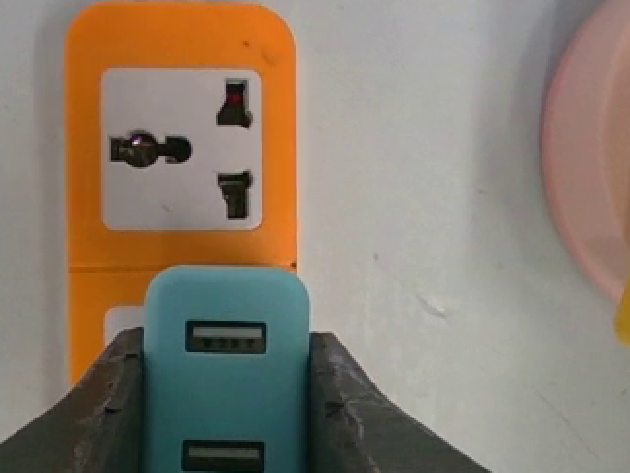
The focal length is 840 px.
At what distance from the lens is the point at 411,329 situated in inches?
8.51

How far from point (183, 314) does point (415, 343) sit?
0.102 metres

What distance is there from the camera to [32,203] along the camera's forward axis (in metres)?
0.197

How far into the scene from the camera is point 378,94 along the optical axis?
0.701 ft

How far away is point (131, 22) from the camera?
172 mm

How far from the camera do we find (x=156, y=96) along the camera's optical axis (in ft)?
0.567

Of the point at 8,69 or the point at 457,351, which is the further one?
the point at 457,351

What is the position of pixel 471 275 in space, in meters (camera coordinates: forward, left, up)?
(0.219, -0.040, -0.010)

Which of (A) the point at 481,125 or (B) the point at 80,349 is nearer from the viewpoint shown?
(B) the point at 80,349

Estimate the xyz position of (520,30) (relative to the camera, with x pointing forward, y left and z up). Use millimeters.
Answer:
(221, -52, 53)

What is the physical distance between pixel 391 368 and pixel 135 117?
0.303ft

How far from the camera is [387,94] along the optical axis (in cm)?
21.4

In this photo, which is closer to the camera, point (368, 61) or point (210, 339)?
point (210, 339)

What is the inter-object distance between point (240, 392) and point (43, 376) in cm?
9.3

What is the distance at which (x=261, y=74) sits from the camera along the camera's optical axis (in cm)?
17.7

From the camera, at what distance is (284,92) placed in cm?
17.9

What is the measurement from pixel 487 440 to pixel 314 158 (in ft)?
0.282
